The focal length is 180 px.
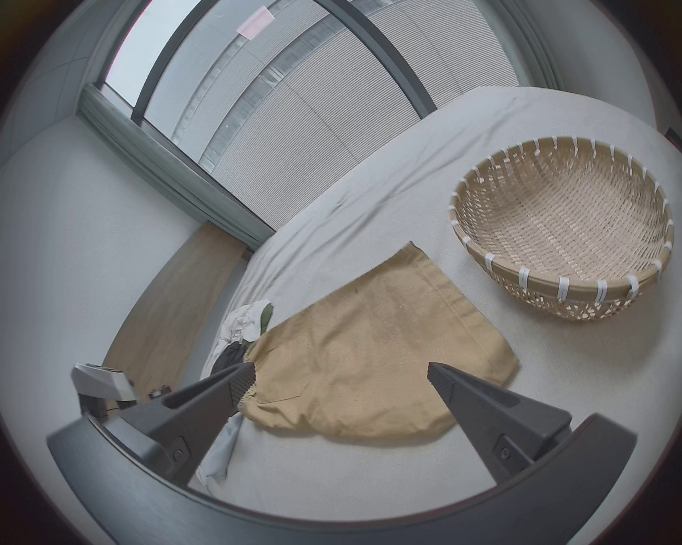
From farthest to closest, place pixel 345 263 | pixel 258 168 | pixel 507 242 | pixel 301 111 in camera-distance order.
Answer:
pixel 258 168, pixel 301 111, pixel 345 263, pixel 507 242

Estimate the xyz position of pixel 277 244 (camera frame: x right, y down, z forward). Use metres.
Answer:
(-0.373, -0.171, 1.053)

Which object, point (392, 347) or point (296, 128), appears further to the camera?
point (296, 128)

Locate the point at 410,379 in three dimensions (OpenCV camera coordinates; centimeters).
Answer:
(8.5, 12.7, 19.3)

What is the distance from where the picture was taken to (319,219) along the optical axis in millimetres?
779

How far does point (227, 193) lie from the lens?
3.892 ft

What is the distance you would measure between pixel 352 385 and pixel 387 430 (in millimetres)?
77

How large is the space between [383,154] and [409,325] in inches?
32.89

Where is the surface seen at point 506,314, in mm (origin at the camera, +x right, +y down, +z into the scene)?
(176, 44, 150)

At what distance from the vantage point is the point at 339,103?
0.857m

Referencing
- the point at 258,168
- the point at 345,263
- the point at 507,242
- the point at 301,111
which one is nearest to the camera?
the point at 507,242

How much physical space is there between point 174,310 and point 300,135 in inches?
50.94

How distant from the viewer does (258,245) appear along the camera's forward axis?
55.67 inches

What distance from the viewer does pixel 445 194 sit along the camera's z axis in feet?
1.079

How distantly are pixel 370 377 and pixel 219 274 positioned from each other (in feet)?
4.144

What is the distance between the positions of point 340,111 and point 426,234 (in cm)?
108.7

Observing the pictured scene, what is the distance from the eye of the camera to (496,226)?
0.677 ft

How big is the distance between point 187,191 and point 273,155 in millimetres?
685

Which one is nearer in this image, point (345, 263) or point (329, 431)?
point (329, 431)

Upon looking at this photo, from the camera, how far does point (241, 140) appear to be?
0.983 m

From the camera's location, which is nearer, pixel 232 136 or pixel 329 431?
pixel 329 431

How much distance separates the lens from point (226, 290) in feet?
3.794

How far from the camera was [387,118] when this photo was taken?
0.906m
